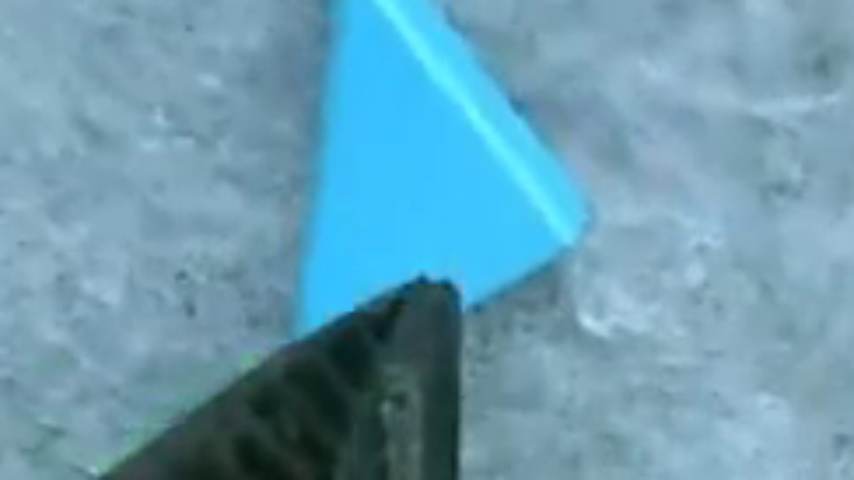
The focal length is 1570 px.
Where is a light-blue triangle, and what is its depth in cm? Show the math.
Location: (439, 187)
Endpoints: (323, 125), (552, 153)
Span in pixels = sqrt((552 - 323)**2 + (153 - 125)**2) = 231 px
Real span ~ 2.0 cm
Distance from the camera = focal length * real span / span in pixels = 1570 * 2.0 / 231 = 13.6 cm
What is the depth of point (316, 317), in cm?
14.6
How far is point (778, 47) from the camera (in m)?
0.140
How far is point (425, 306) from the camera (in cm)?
11.6
